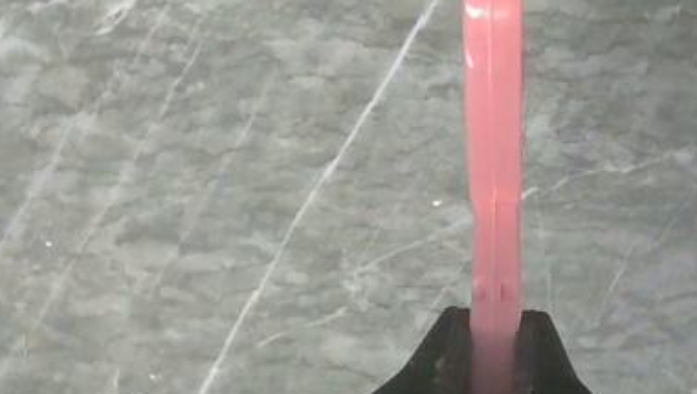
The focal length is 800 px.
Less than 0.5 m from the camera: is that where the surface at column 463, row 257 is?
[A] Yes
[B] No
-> [A] Yes
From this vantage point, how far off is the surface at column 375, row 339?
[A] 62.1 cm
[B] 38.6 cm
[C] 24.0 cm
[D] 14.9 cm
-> [B] 38.6 cm
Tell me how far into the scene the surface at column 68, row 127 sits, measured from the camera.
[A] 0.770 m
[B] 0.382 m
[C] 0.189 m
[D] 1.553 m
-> [B] 0.382 m
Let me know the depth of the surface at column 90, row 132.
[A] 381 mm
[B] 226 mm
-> [A] 381 mm
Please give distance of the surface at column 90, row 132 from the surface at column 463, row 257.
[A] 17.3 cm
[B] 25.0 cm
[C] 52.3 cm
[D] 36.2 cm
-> [A] 17.3 cm
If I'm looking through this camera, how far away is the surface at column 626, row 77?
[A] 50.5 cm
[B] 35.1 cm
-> [B] 35.1 cm
